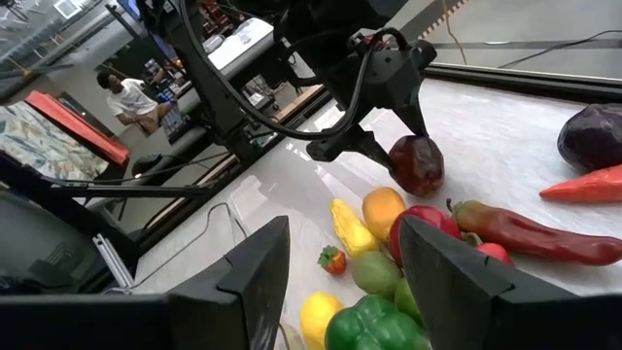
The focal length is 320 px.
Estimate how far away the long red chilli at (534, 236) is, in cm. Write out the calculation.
Actual size ≈ 2.7 cm
Opposite edges: (530, 253), (538, 223)
Size in the image = √((538 − 530)² + (253 − 223)²) = 31 px
Depth = focal length × actual size ÷ size in the image = 320 × 2.7 ÷ 31 = 27.9 cm
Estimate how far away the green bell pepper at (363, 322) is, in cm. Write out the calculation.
Actual size ≈ 6.7 cm
Opposite edges: (329, 322), (415, 322)
Size in the image = 415 − 329 = 86 px
Depth = focal length × actual size ÷ size in the image = 320 × 6.7 ÷ 86 = 24.9 cm
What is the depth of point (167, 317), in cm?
3.6
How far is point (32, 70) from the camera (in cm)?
412.4
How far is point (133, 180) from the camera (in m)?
0.95
